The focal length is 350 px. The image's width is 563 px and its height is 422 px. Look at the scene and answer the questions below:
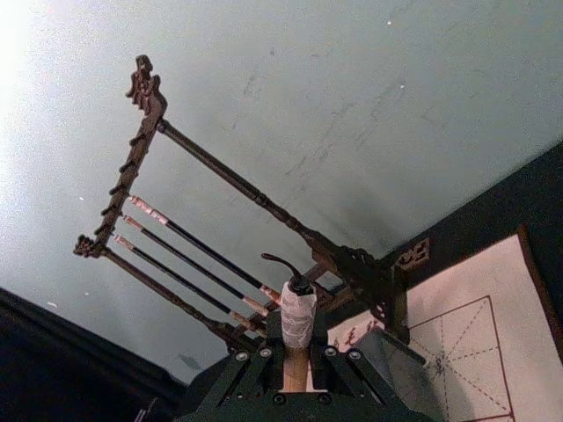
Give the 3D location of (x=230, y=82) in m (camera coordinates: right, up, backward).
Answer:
(-0.057, 0.151, -0.404)

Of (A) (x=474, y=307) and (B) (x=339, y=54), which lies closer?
(A) (x=474, y=307)

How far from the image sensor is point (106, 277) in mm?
782

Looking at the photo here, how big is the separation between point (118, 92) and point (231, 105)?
16.5cm

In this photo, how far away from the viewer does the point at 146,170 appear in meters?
0.535

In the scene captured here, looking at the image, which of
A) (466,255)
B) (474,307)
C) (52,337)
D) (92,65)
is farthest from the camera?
(52,337)

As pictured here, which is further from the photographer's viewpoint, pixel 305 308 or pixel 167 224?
pixel 167 224

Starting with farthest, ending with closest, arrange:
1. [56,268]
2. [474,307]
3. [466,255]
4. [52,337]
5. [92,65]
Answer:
[52,337], [56,268], [92,65], [466,255], [474,307]

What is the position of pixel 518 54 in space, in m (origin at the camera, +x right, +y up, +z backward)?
(0.214, 0.141, -0.307)

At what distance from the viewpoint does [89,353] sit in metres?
0.976

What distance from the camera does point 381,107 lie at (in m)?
0.373

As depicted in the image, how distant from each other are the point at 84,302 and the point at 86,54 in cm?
69.0

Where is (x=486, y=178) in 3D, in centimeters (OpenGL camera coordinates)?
(23.2, 3.6, -38.5)

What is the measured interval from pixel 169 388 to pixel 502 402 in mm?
985

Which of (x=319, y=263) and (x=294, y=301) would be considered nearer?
(x=294, y=301)

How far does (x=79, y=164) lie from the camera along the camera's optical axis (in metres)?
0.571

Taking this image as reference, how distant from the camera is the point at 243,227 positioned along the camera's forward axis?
55.3cm

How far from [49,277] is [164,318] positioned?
1.041 ft

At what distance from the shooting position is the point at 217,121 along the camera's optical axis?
44.2cm

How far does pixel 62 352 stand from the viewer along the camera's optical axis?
0.954 m

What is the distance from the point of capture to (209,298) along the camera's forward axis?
0.459m

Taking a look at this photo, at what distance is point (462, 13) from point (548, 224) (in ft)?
0.649

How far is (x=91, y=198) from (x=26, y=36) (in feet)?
0.878
